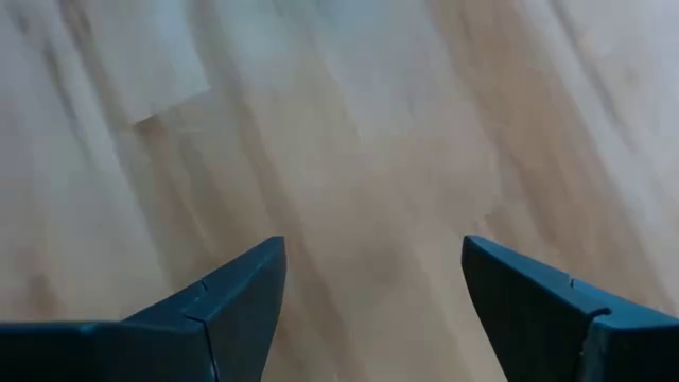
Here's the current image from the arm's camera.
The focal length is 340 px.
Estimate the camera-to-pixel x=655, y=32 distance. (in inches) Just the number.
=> 5.2
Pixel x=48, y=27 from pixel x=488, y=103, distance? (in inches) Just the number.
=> 7.0
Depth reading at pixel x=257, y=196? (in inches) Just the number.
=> 5.1
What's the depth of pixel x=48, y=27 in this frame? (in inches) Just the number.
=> 5.4
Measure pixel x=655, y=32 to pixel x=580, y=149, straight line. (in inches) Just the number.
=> 2.1
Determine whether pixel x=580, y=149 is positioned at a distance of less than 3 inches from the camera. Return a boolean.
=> False
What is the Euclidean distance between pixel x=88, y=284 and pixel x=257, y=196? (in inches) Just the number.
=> 2.9
